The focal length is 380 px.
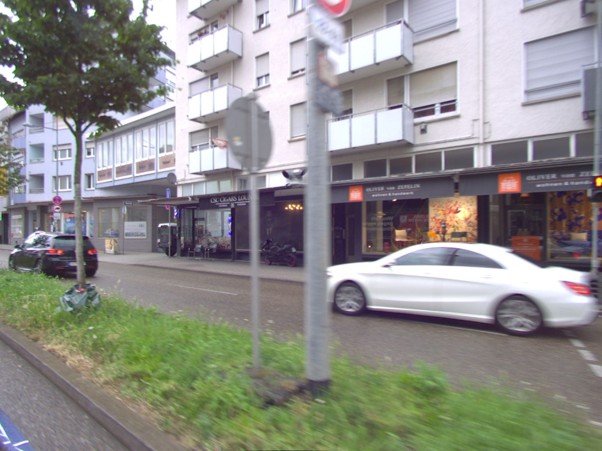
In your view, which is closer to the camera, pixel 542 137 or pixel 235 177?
pixel 542 137

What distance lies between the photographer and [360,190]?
1240 centimetres

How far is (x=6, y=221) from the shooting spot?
42836 mm

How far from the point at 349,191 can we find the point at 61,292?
865 cm

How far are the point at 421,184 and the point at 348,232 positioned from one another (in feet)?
23.1

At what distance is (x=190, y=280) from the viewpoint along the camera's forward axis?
1300 centimetres

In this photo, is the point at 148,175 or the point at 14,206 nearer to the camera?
the point at 148,175

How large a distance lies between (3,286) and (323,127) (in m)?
8.07

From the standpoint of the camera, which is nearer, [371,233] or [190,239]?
[371,233]

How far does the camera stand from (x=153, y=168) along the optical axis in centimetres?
2472

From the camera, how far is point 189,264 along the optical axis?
18579 mm

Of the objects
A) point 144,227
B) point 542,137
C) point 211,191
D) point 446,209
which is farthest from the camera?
point 144,227

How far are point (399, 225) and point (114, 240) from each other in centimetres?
2213

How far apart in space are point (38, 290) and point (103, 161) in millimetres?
25147

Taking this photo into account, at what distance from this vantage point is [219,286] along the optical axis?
11314 millimetres

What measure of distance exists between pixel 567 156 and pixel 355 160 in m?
6.79

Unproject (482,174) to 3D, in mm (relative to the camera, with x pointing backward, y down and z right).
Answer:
(-10222, -1338, 4863)

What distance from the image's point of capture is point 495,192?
10.1m

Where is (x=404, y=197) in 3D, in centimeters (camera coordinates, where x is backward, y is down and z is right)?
(-1150, -84, 312)

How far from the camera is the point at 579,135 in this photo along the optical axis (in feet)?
35.7

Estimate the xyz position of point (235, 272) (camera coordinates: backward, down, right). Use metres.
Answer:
(-15.24, 1.85, -2.69)

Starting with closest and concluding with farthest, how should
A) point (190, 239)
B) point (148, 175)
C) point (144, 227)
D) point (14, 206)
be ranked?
1. point (190, 239)
2. point (148, 175)
3. point (144, 227)
4. point (14, 206)

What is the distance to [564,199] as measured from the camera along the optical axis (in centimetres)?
1317
